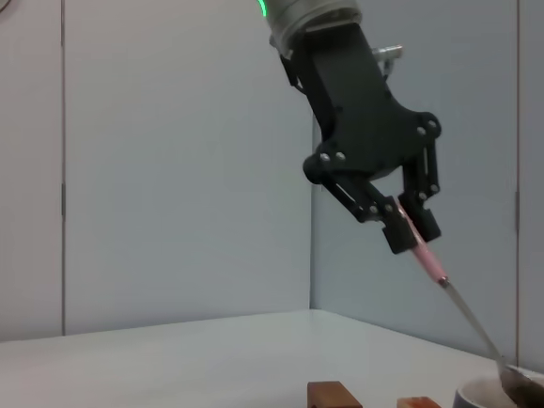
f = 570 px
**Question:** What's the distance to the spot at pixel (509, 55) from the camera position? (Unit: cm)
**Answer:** 68.5

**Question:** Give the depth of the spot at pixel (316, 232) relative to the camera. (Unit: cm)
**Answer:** 98.5

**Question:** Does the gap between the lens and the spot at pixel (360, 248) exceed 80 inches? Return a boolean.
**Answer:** false

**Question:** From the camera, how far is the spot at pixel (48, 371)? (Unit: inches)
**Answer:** 23.9

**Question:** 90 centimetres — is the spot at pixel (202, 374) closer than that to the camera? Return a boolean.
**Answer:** true

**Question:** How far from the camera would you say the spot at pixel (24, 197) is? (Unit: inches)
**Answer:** 29.9

